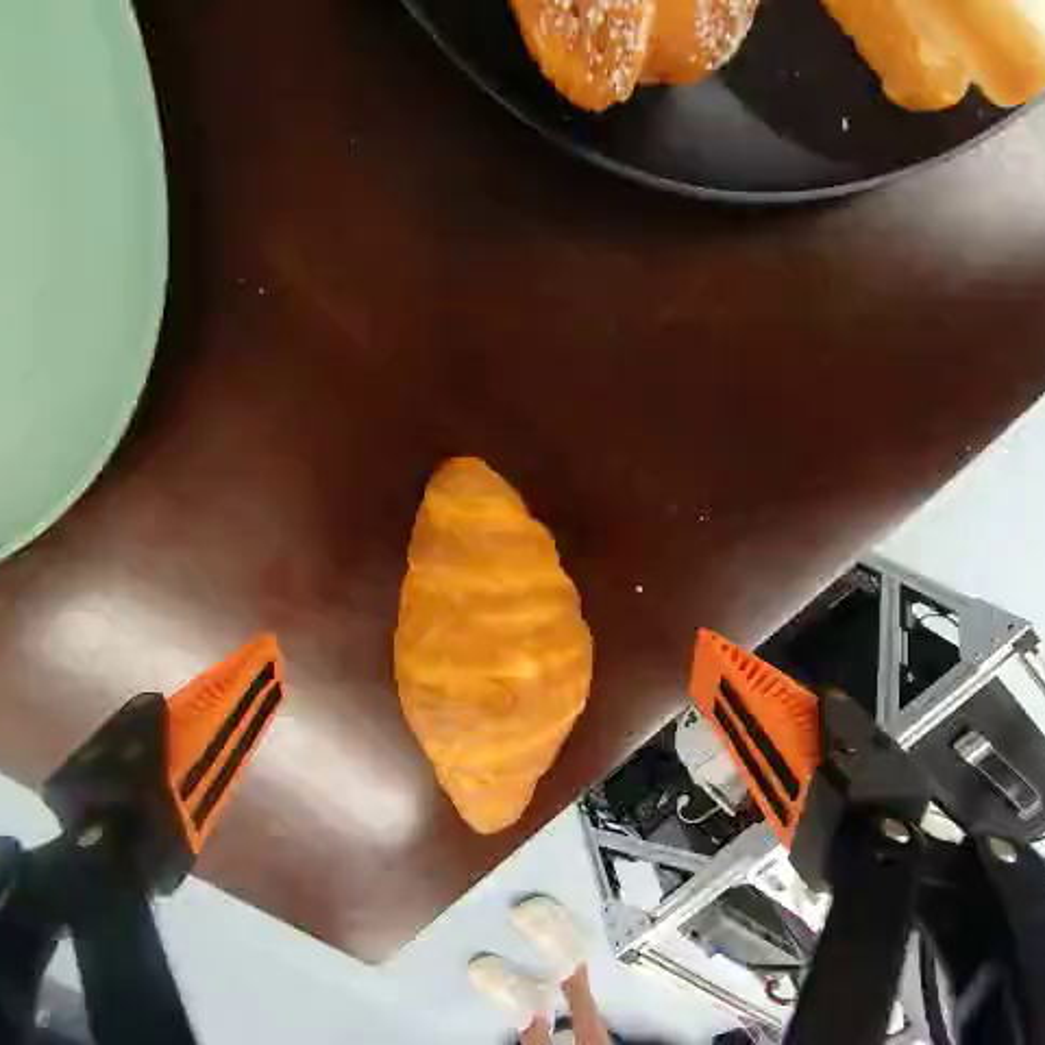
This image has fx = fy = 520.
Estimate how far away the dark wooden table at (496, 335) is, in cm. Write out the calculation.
Real span ≈ 27.1 cm
Edge pixels: (170, 125), (845, 561)
Span in the image = √((845 − 170)² + (561 − 125)²) = 804 px
Depth = focal length × real span / span in the image = 520 × 27.1 / 804 = 17.5 cm
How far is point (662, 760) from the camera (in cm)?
77.0
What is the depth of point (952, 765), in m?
0.57
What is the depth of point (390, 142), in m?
0.15
